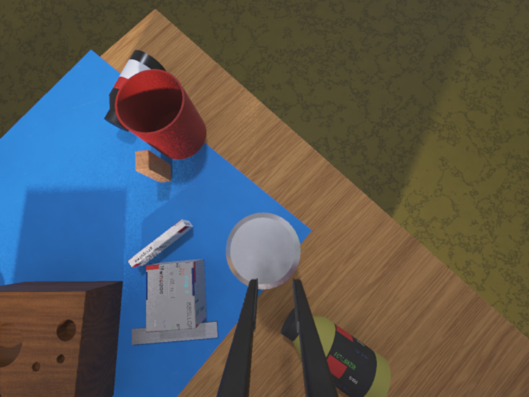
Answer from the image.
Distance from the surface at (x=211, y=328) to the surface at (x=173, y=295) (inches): 2.6 inches
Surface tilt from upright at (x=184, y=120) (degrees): 0°
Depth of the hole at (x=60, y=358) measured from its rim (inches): 0.2 inches
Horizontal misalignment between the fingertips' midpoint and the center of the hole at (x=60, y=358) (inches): 9.1 inches
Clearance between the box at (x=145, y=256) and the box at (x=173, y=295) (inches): 0.5 inches
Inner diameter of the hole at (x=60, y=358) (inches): 0.3 inches
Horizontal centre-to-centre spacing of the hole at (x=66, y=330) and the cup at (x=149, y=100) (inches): 9.6 inches
